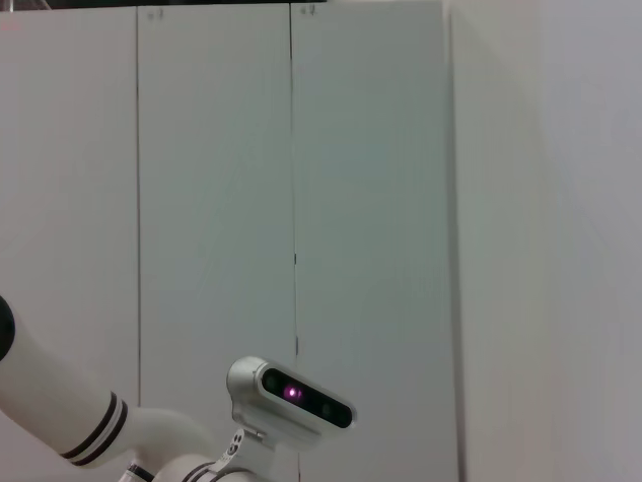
- Compare the spot at pixel (371,52) with the spot at pixel (581,84): which one is closer to the camera?
- The spot at pixel (581,84).
- What's the length of the vector from the spot at pixel (371,52) to the spot at pixel (266,131)? (Unit: m)
- 0.31 meters.
- In this picture, how far from the camera is the spot at pixel (126,289)? (Unit: m)
- 1.45 meters.
- Please verify whether the lens is less than 0.8 meters from the spot at pixel (181,356).
- No.
- How far does the camera sit from the spot at pixel (87,118)? (Unit: m)
- 1.49 meters.
- Has the spot at pixel (179,171) got more than 2.7 meters of space between it and the camera?
- No.
